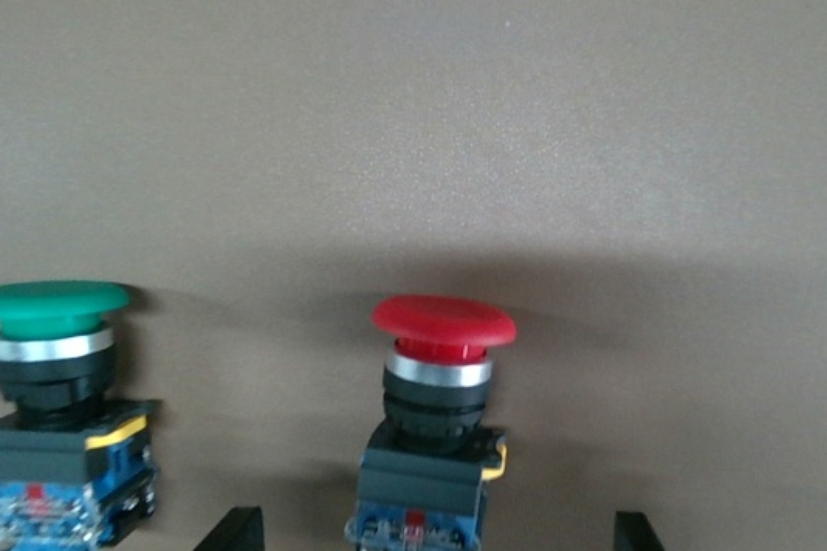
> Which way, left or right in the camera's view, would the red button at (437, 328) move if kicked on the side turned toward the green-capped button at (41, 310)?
right
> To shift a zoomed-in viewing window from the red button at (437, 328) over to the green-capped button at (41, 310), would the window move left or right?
left
